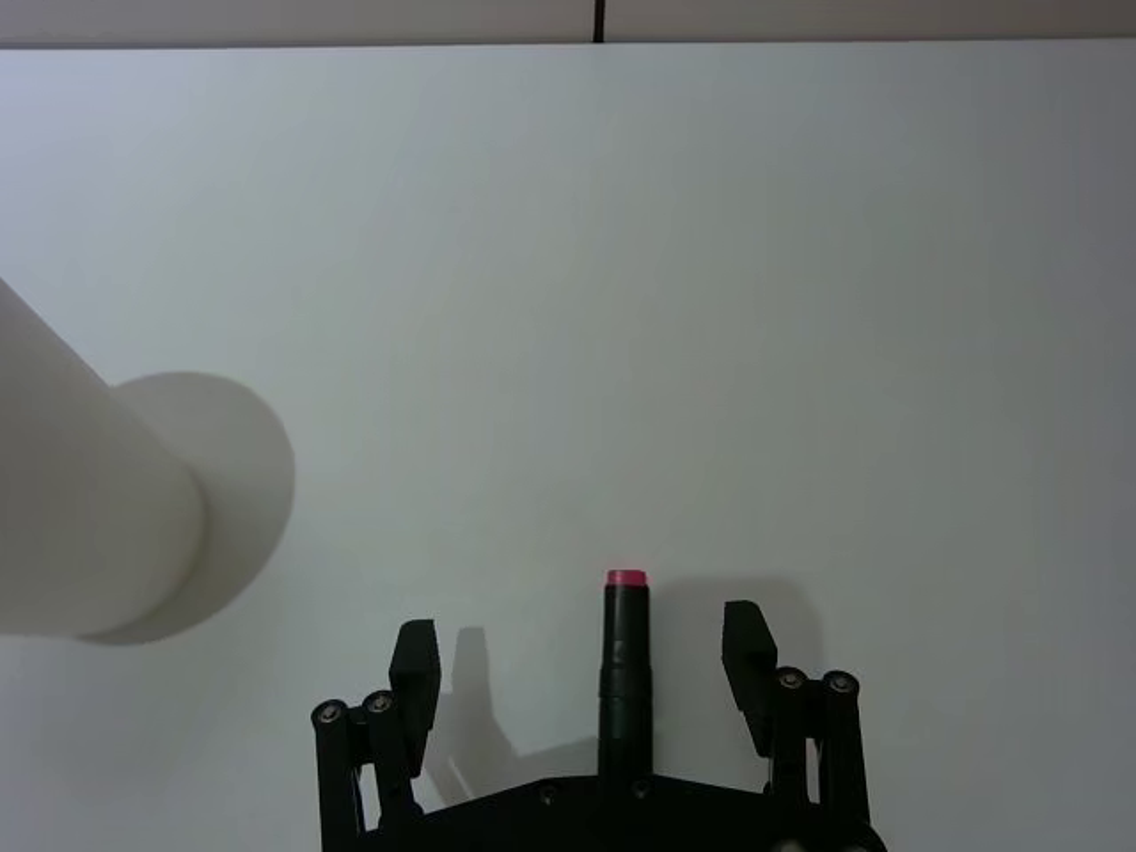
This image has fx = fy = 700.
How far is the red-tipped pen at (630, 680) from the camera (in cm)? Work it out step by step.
True span ≈ 1.5 cm
Opposite edges: (600, 680), (652, 680)
Span in pixels = 652 - 600 = 52 px
Depth = focal length * true span / span in pixels = 700 * 1.5 / 52 = 20.2 cm
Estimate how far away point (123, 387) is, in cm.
25.5
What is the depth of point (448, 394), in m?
0.254
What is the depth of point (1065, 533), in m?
0.244
